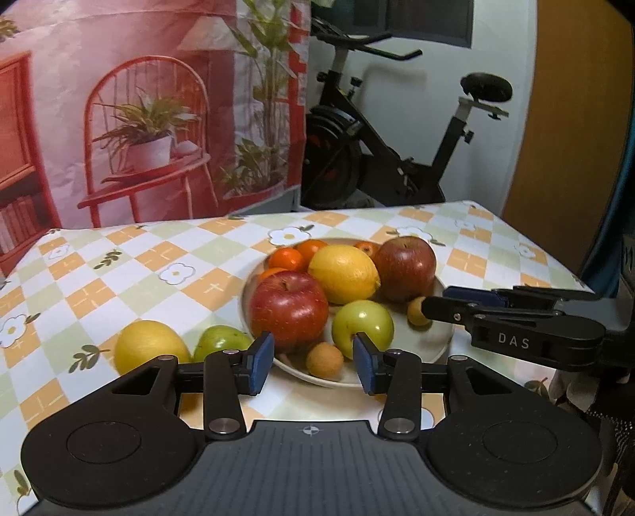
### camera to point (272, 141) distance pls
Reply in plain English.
Judging by eye, point (272, 141) is 1.091 m from the camera.

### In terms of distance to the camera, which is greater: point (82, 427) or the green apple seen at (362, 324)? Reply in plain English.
Between point (82, 427) and the green apple seen at (362, 324), the object deeper in the scene is the green apple seen at (362, 324).

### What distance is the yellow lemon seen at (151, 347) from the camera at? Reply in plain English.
Looking through the camera, the yellow lemon seen at (151, 347) is about 0.173 m away.

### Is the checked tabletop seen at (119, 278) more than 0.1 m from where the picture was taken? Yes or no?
yes

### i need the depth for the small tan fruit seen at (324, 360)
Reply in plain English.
In this image, the depth of the small tan fruit seen at (324, 360) is roughly 0.200 m.

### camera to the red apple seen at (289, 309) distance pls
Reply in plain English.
In camera coordinates, the red apple seen at (289, 309) has a depth of 0.203 m.

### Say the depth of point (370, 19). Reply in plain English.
Relative to the camera, point (370, 19) sits at a depth of 1.187 m.

